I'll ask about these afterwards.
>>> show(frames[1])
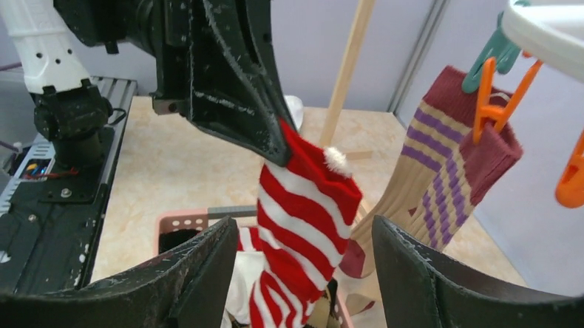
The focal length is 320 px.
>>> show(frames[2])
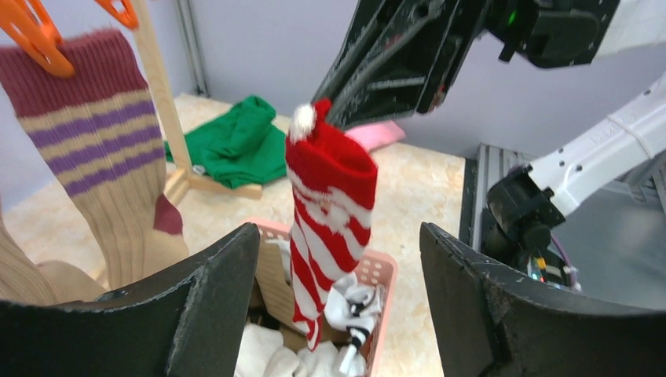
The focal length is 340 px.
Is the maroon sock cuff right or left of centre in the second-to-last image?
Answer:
Right
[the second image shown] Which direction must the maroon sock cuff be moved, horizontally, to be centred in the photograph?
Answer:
Right
